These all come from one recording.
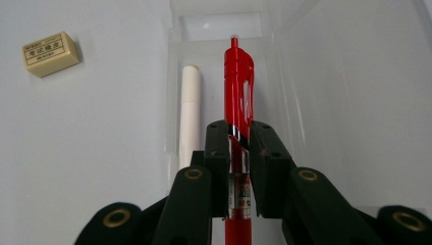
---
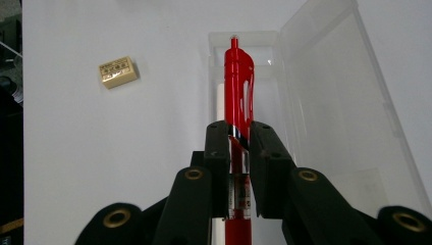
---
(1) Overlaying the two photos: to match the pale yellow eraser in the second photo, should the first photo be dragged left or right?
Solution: Right.
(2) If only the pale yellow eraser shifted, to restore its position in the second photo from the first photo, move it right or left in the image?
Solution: Right.
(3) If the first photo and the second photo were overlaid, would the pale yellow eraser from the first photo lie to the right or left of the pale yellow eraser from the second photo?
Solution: Left.
